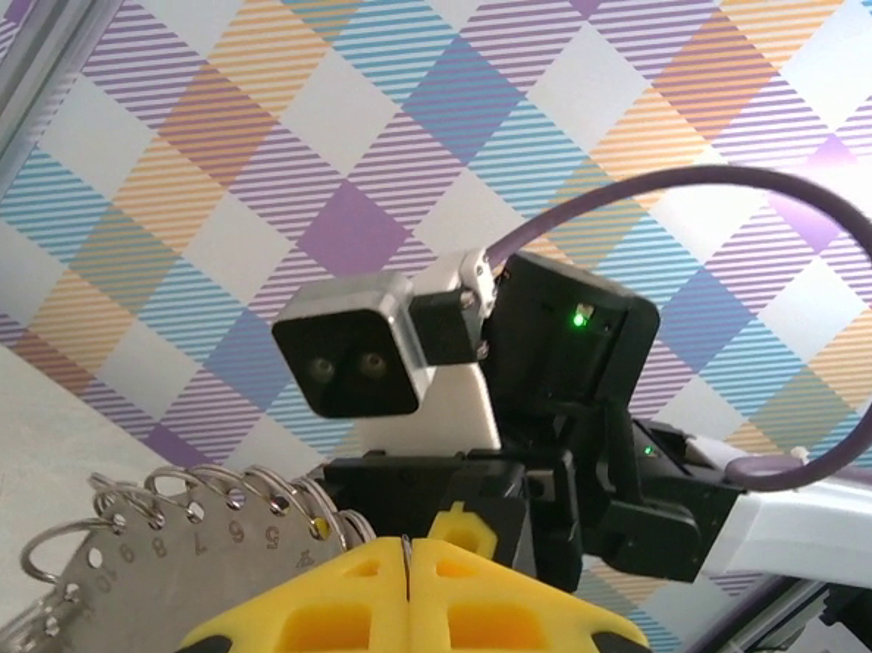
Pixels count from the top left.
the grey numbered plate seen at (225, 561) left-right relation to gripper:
Left.
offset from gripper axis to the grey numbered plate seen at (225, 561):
5.7 centimeters left, then 6.5 centimeters down.
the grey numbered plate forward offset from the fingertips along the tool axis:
6.6 centimeters.
